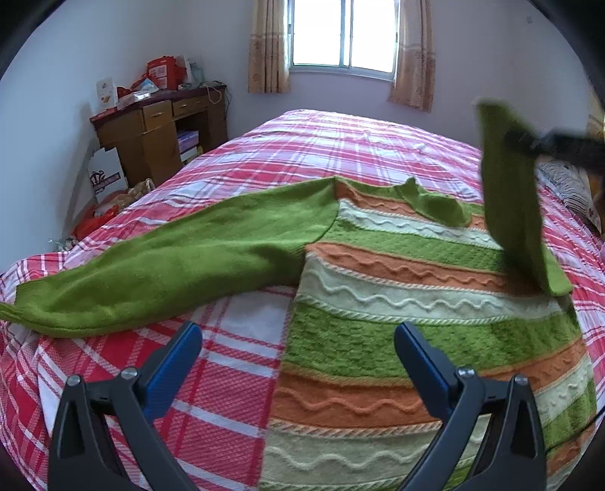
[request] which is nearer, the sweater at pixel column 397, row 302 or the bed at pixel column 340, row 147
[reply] The sweater.
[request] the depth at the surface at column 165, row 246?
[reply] 19.7 centimeters.
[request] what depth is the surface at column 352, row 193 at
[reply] 28.8 centimeters.
